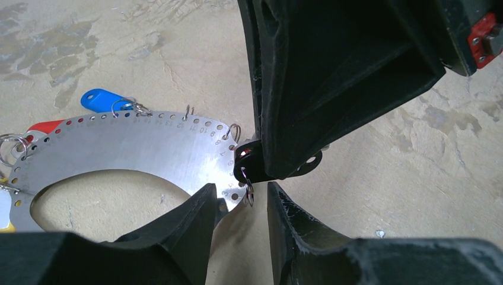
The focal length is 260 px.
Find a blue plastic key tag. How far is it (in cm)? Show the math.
Position in the image: (102, 100)
Edge pixels: (80, 102), (122, 98)
Size in the image = √((122 − 80)² + (102 − 98)²) = 42 px
Physical size ≈ 3.5 cm
Depth = focal length × physical size ÷ size in the image = 260 × 3.5 ÷ 42 = 21.7 cm
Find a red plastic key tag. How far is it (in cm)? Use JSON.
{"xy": [47, 125], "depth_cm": 20.0}
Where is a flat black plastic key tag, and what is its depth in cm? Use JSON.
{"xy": [244, 165], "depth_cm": 12.1}
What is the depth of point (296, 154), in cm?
11.5
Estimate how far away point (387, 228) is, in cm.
17.3
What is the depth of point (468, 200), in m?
0.185
